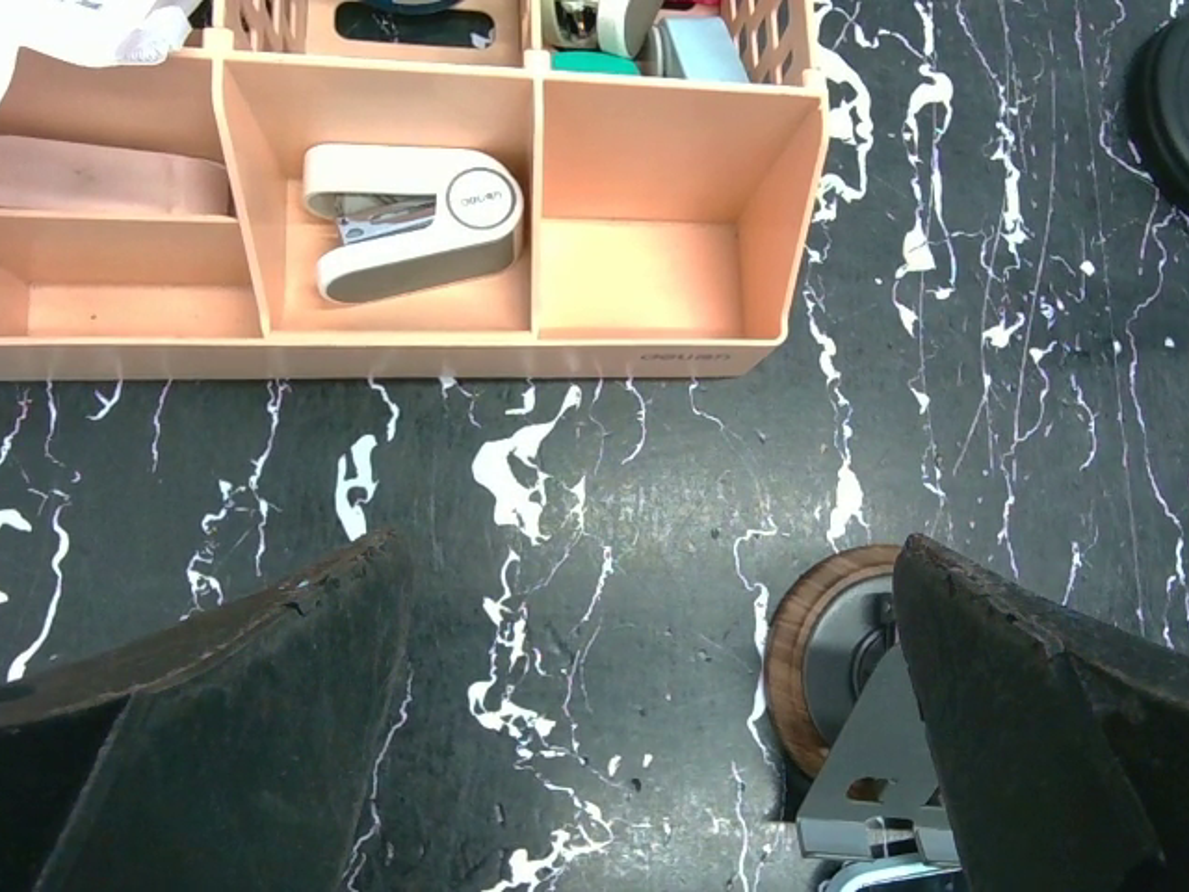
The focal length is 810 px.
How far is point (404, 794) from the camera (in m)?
0.26
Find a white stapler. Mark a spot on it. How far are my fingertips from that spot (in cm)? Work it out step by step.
Where the fingertips would meet: pixel (650, 550), depth ≈ 14.9 cm
White stapler: pixel (424, 205), depth ≈ 24.5 cm
Ahead = object depth − fingertip depth = 24.5 − 14.9 = 9.6 cm
Right of the fingertips ≈ -7.1 cm
Down from the fingertips ≈ -9.4 cm
Total distance = √(ahead² + right² + down²) = √(9.6² + (-7.1)² + (-9.4)²) = 15.2 cm
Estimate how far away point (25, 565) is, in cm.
25.3
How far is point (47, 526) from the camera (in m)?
0.26
